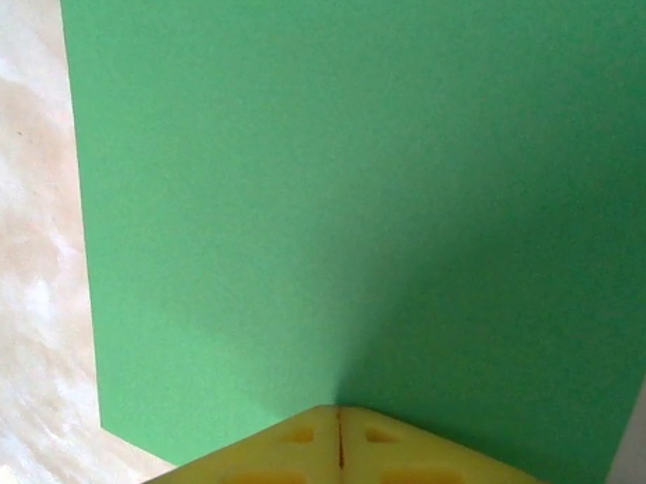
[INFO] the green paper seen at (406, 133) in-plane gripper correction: Right: 0.8cm / up: 5.3cm.
